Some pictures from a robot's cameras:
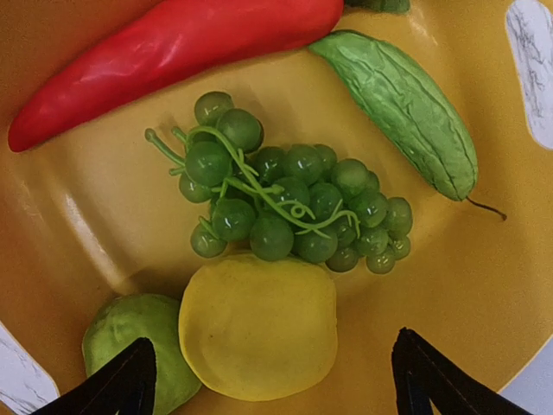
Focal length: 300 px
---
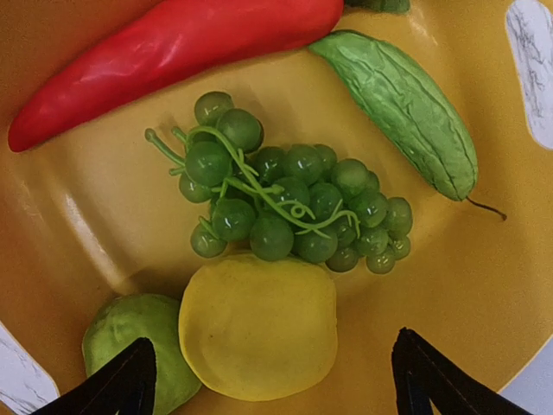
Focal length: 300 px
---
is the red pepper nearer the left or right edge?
Left.
